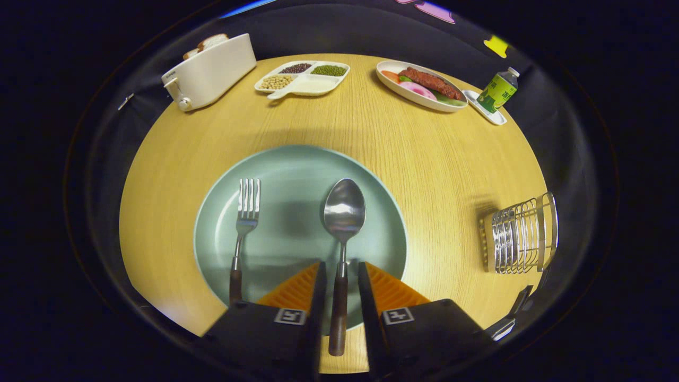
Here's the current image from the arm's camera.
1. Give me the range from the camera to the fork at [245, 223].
Around 15.4 cm.
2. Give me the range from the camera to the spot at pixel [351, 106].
Around 23.3 cm.
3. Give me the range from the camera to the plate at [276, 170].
Around 17.6 cm.
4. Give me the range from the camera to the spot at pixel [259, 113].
Around 22.1 cm.
